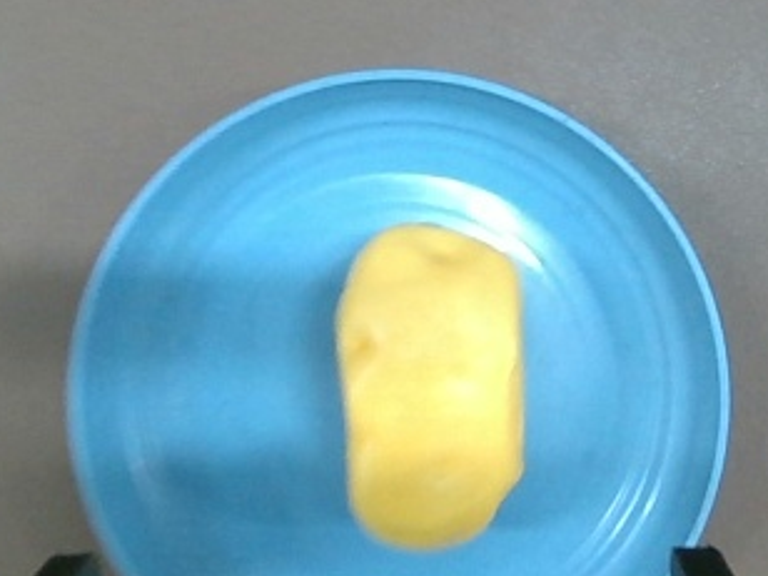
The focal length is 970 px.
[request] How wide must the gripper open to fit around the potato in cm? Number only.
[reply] 4.9
